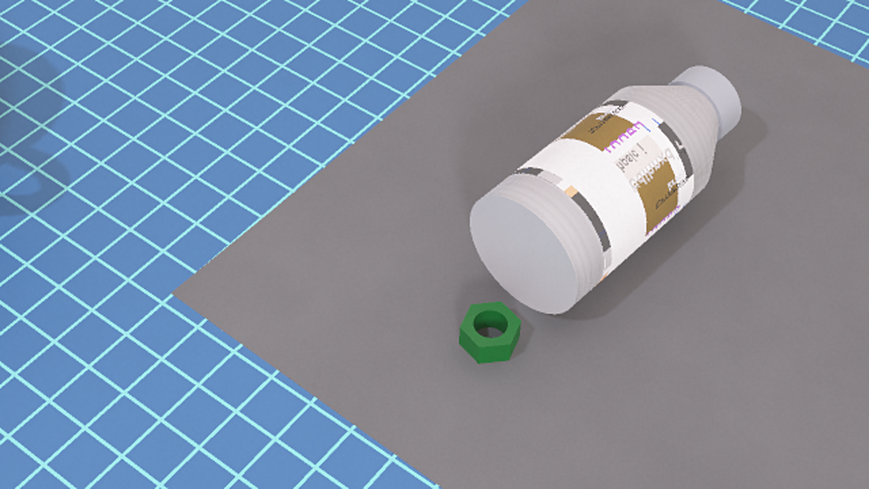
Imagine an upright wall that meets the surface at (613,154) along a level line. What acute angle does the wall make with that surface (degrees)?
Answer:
79
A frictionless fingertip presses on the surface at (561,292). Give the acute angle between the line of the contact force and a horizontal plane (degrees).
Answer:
0
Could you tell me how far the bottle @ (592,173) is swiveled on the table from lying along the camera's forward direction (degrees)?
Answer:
43
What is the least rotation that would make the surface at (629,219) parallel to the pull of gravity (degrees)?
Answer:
28
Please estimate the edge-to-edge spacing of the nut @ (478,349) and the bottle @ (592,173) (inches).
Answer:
0.4
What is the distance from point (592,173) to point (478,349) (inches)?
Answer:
2.9
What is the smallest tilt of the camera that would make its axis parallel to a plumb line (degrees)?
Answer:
41
